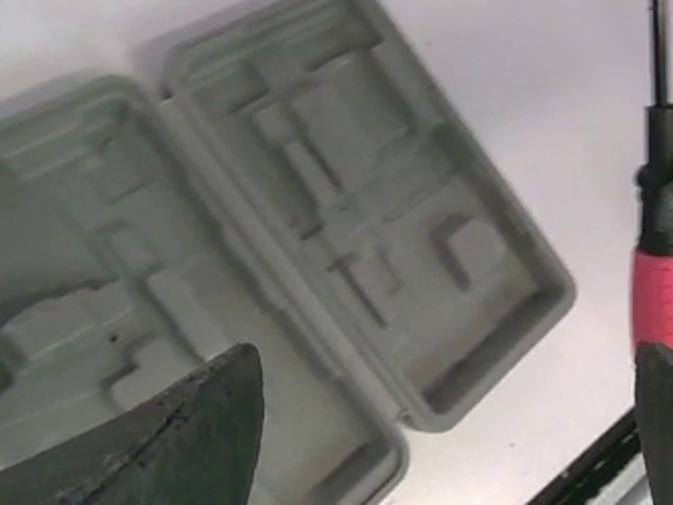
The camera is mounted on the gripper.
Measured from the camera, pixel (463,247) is thirty-eight centimetres away.
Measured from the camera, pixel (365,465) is thirty-three centimetres away.
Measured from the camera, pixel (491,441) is thirty-seven centimetres away.
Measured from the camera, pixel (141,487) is ten centimetres away.
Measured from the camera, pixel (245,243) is thirty-three centimetres away.
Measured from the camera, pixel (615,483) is forty centimetres away.
